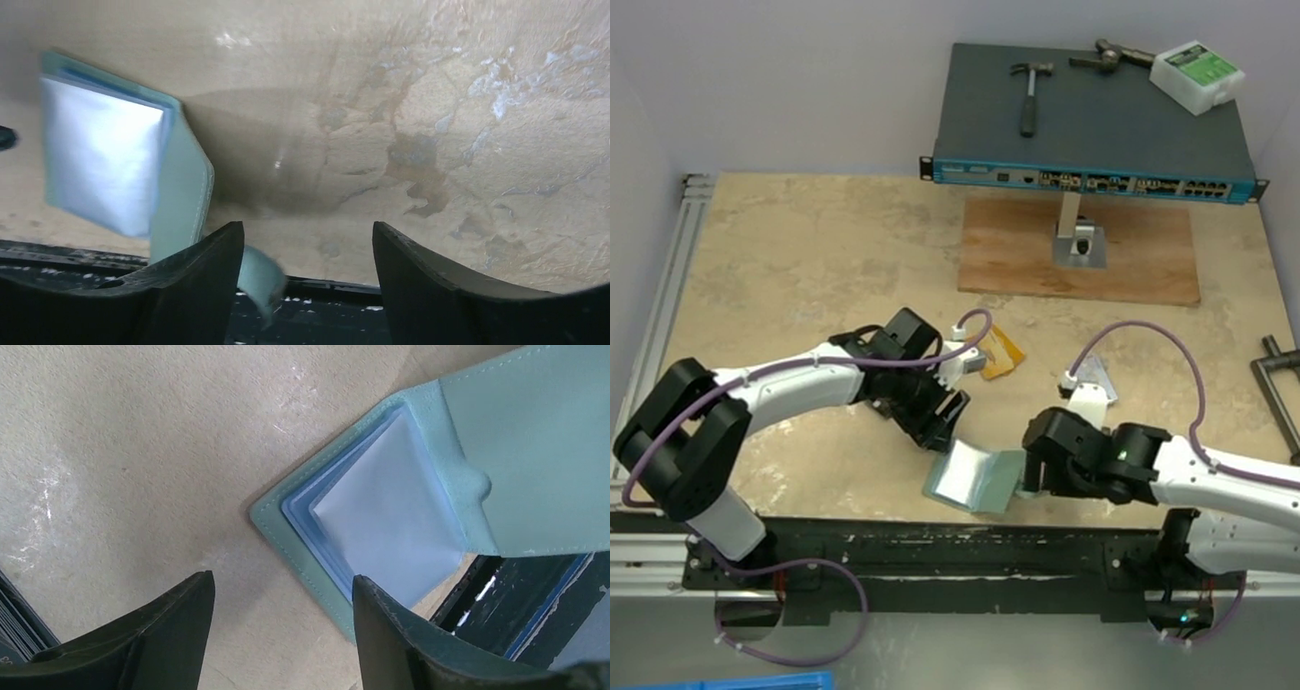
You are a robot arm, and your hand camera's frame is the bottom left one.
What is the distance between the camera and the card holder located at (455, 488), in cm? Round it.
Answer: around 18 centimeters
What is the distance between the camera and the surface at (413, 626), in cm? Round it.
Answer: around 9 centimeters
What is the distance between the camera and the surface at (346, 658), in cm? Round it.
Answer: around 22 centimeters
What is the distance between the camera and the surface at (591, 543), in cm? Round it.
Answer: around 17 centimeters
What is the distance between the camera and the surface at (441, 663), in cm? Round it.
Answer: around 7 centimeters
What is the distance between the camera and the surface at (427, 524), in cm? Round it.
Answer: around 19 centimeters
